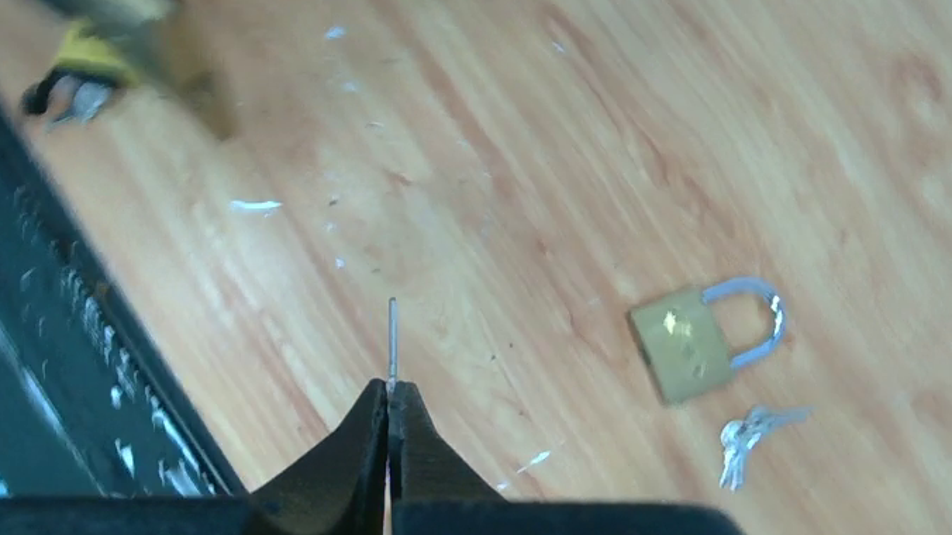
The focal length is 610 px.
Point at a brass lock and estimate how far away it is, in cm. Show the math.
Position in the image: (692, 362)
Edges: (696, 287), (732, 377)
Apparent span = √((732 − 696)² + (377 − 287)²) = 97 px
Real span ≈ 6.4 cm
Depth = focal length × real span / apparent span = 610 × 6.4 / 97 = 40.2 cm
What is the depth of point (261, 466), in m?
0.41
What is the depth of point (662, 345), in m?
0.40
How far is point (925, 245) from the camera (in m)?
0.41
